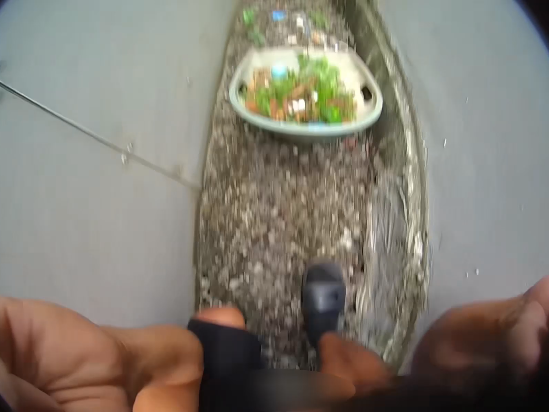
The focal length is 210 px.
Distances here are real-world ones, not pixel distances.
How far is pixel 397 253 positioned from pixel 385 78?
17.44 inches

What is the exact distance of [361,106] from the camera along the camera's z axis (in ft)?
1.70

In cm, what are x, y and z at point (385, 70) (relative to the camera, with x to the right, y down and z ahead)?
(30.7, -36.2, 42.5)

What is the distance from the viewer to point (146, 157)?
0.884ft

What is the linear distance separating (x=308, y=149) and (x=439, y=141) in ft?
1.21

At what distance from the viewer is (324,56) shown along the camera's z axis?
54.6cm

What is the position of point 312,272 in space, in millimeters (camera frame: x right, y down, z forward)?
(103, 176, 536)

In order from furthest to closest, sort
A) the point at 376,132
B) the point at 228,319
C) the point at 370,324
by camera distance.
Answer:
the point at 376,132, the point at 370,324, the point at 228,319

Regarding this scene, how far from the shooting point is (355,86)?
0.55m

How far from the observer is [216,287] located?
549 millimetres

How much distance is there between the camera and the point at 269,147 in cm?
59.7

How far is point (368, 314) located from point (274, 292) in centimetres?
27.6

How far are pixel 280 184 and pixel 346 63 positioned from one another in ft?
1.54

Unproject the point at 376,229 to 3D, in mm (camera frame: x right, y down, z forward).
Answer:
(271, 62, 511)

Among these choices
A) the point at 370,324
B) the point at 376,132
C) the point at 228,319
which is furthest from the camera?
the point at 376,132

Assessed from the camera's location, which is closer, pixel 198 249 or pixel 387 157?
pixel 387 157

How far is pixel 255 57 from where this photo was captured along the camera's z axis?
57.9 cm

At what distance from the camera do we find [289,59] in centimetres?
55.8

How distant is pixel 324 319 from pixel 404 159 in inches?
17.25

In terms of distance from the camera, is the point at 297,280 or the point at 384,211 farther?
the point at 297,280

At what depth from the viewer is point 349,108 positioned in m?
0.53

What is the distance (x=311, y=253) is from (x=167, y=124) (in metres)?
0.47

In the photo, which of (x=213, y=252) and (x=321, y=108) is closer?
(x=321, y=108)
